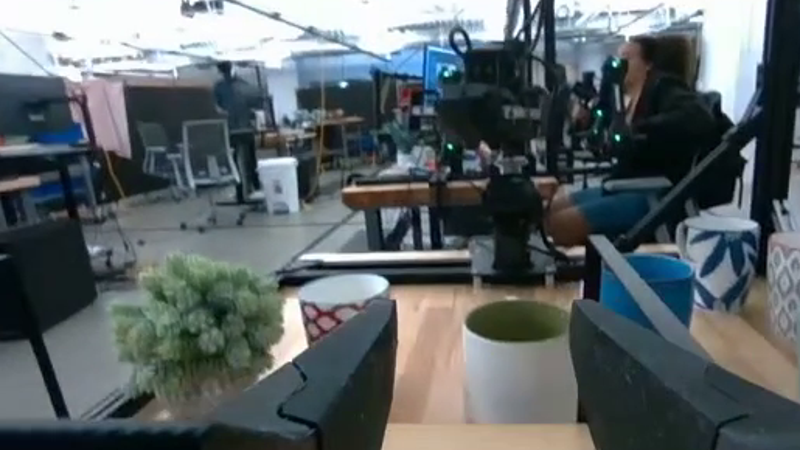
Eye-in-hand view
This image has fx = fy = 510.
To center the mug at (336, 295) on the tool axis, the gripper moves 10.7 cm to the left and 14.8 cm down.
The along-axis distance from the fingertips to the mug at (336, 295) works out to 30.6 cm.
